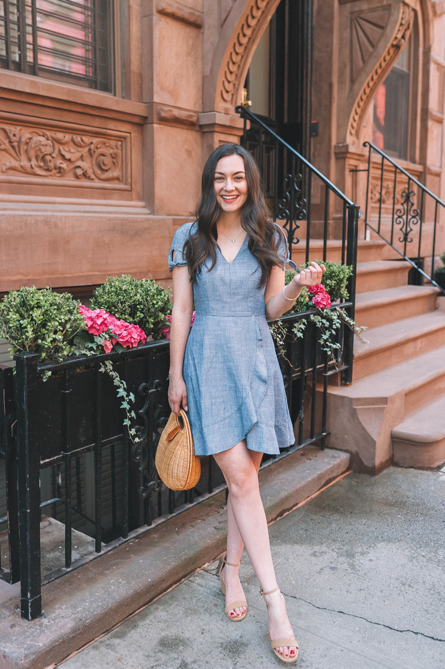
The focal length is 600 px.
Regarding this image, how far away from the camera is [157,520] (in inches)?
121

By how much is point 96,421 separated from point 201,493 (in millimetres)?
2430

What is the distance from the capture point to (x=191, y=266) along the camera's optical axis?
2.47 m

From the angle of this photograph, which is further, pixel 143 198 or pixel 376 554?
pixel 143 198

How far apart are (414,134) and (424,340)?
4.75 m

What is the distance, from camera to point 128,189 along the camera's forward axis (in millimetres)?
4609

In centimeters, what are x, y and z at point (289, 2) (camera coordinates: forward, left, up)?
(732, -82, 407)

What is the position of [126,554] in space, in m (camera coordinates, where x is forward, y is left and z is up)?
(2.92, 0.47, -1.07)

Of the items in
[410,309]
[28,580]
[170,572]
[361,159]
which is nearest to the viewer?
[28,580]

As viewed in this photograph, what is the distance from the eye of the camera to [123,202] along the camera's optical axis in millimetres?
4555

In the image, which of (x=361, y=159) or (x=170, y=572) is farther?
(x=361, y=159)

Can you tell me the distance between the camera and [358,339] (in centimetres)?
503

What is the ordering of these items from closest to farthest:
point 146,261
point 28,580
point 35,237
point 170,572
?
point 28,580
point 170,572
point 35,237
point 146,261

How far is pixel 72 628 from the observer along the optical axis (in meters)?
2.36

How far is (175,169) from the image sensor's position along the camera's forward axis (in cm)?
475

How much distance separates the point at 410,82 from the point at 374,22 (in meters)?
2.52

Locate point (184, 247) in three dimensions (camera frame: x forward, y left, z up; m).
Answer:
(2.51, 0.16, 0.36)

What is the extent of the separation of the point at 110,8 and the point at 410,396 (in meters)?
3.76

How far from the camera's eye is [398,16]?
21.2 ft

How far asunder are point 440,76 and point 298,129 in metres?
3.54

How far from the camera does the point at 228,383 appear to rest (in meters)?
2.47

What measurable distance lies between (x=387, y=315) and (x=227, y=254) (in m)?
3.68
